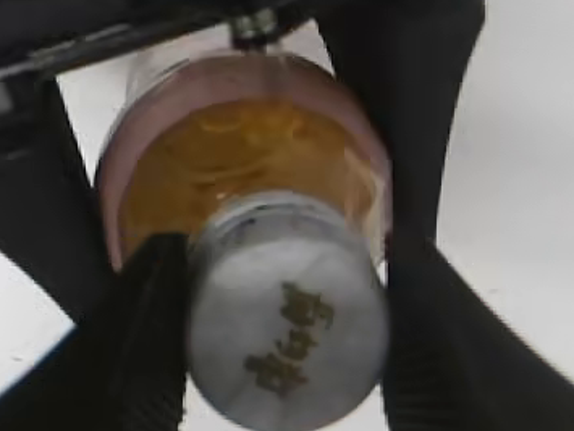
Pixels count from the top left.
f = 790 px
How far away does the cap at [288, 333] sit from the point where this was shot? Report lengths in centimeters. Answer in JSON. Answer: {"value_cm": 10.5}
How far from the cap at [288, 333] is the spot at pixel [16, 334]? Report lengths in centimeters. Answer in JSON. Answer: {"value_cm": 25.3}
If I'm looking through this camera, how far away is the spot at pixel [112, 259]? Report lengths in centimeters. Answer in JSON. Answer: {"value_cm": 14.9}
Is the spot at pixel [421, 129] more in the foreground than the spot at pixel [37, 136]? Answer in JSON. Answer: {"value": false}
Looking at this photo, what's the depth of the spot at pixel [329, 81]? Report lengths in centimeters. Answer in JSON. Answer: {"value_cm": 15.5}
